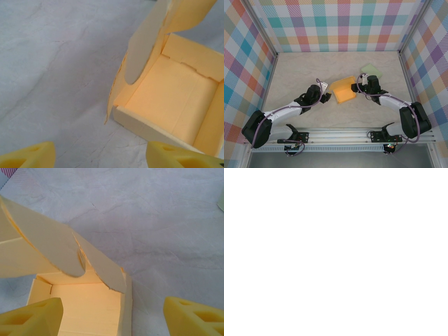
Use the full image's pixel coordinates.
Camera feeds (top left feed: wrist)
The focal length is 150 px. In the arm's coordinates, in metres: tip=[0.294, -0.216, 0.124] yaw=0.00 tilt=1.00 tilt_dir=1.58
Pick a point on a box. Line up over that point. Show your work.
Box: at (170, 104)
Spot straight below the gripper: (102, 166)
Error right in the image ~ 0.100 m
Error up in the image ~ 0.079 m
Image right, in the arm's axes = (cos(yaw), sin(yaw)) = (cos(0.00), sin(0.00)) = (1.000, 0.000)
Image up, in the arm's axes = (-sin(yaw), cos(yaw)) = (0.000, 1.000)
Move = error right * image right + error up * image up = 0.100 * (1.000, 0.000) + 0.079 * (0.000, 1.000) = (0.100, 0.079) m
Target = tip + move = (0.294, -0.216) + (0.100, 0.079) = (0.394, -0.137) m
Length of the move = sqrt(0.100**2 + 0.079**2) = 0.127 m
Lined up to begin with (within 0.02 m)? 0.127 >= 0.02, so no
